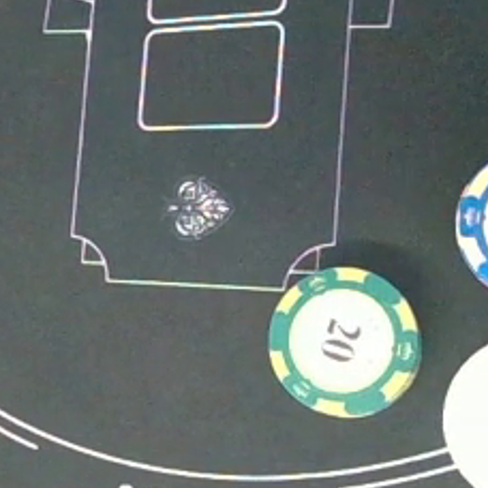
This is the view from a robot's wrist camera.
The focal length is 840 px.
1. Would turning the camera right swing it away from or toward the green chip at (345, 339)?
Toward.
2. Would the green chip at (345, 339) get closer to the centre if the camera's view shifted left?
No.
